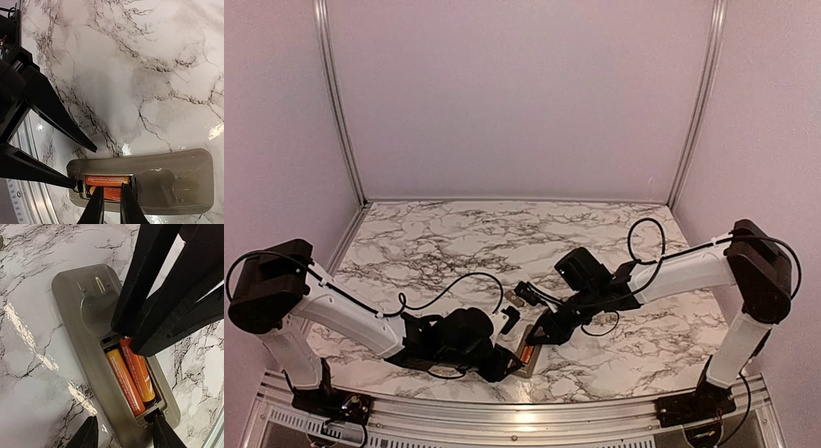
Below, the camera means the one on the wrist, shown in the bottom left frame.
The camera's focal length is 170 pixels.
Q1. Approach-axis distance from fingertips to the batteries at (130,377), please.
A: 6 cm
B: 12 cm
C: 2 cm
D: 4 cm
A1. C

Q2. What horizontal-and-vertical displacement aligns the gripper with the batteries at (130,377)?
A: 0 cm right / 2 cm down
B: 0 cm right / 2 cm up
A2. B

